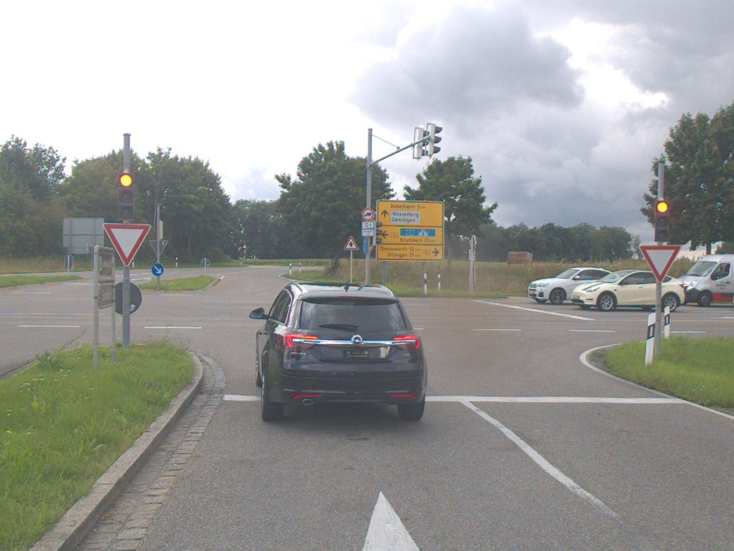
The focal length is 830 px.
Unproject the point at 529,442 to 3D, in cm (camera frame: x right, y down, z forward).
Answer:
(157, 154, 801)

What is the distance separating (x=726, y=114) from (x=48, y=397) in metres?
51.2

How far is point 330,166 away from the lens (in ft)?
226

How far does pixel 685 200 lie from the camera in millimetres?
51240

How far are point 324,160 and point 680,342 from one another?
53.3 meters

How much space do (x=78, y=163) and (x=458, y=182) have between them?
39.0 meters

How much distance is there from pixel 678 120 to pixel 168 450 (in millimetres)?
51775

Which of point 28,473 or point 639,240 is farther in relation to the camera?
point 639,240

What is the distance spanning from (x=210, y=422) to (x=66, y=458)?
2709 mm

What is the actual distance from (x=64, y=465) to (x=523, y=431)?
466 cm

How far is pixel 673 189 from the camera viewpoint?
52.0 metres

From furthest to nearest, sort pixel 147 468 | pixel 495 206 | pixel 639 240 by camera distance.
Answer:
1. pixel 495 206
2. pixel 639 240
3. pixel 147 468

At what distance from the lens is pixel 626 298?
33603 mm

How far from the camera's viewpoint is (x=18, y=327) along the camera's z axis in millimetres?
20255

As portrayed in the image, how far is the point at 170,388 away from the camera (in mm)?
9994

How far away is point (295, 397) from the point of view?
7.91 meters

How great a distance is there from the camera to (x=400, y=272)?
2418 inches

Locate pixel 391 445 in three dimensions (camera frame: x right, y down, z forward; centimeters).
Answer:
(24, 153, 784)

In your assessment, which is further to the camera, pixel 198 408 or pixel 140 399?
pixel 198 408

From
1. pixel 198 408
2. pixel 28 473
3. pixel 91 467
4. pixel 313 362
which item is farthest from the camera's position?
pixel 198 408

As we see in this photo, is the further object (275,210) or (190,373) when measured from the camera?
(275,210)

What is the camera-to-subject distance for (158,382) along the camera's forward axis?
33.5 feet

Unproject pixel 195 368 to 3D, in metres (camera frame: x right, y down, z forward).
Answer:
(-2.58, 1.32, 12.43)
